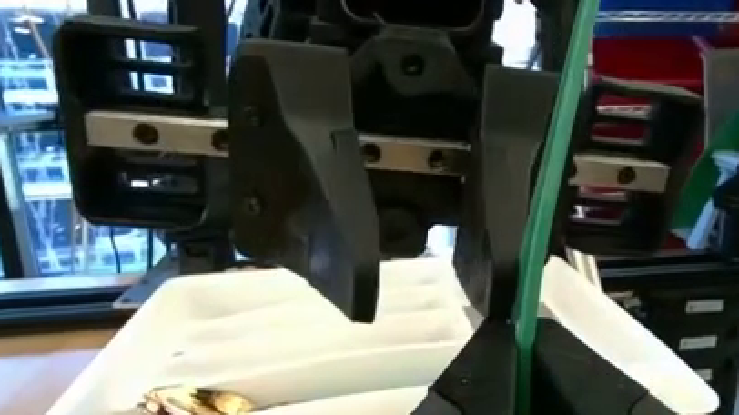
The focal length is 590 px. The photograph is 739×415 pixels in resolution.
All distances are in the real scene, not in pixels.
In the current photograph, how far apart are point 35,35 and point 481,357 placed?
144.13 inches

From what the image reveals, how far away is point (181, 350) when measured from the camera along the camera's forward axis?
0.501 m

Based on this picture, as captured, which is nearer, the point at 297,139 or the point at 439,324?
the point at 297,139

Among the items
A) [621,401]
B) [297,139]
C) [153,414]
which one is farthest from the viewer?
[153,414]

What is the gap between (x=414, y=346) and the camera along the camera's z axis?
0.430m

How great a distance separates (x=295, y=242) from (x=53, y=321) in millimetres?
552

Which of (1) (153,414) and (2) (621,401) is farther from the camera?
(1) (153,414)

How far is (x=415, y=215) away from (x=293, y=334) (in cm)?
34.5

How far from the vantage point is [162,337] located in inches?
20.07

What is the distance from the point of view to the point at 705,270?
1.985ft

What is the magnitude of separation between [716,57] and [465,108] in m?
2.151

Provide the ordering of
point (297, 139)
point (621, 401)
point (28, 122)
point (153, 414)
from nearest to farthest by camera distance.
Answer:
point (621, 401) → point (297, 139) → point (153, 414) → point (28, 122)

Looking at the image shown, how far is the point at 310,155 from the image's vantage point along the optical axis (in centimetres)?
14.3

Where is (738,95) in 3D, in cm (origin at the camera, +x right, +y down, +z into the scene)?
(128.5, -39.5, 192.6)

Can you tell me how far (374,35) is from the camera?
0.186 meters

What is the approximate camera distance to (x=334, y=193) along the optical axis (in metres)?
0.138

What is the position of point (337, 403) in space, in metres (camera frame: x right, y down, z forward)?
(-0.019, 0.118, 0.355)

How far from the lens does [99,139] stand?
165 millimetres

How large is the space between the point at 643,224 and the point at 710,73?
211.4 cm

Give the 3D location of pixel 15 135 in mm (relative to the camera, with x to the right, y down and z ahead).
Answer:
(-1243, -249, 2282)

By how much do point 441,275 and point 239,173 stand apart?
1.399 ft

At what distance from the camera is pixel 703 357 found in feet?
2.052
